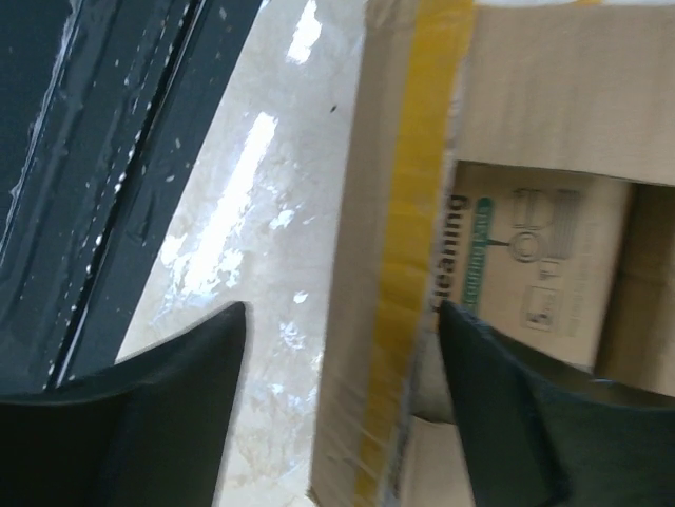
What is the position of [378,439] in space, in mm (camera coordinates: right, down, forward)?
(11, 64, 147)

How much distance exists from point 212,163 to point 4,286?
182mm

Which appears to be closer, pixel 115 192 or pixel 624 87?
pixel 624 87

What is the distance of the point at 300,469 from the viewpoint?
341mm

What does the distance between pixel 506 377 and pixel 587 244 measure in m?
0.118

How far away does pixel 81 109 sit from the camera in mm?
279

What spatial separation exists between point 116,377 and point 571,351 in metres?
0.178

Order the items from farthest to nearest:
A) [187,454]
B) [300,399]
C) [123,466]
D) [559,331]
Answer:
[300,399], [559,331], [187,454], [123,466]

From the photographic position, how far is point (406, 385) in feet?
0.452

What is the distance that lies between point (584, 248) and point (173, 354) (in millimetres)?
166

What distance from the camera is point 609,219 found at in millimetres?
174

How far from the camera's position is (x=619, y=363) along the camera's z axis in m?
0.186

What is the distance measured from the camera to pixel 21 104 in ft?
0.903

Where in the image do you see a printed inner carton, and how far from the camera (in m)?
(527, 254), 0.183 m

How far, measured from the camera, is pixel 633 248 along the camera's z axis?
0.595 feet

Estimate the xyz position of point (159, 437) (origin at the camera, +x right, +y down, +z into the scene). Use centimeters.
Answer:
(-3.6, 3.5, 8.0)

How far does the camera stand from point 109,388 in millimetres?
73

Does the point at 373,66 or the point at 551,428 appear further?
the point at 373,66
